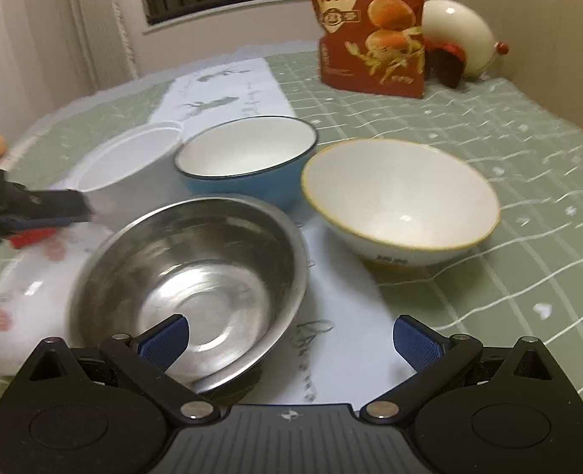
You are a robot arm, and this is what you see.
Question: what is distance of point [20, 219] to the camera
I need it in centimeters. No need to be exact. Don't use digits.
Answer: twelve centimetres

Question: Of point [384, 219] and point [462, 102], is the latter farther from the camera?
Answer: yes

Question: What distance separates point [381, 283] from the camera in centimeters? No need to be exact. Don't use digits.
Answer: twenty-three centimetres

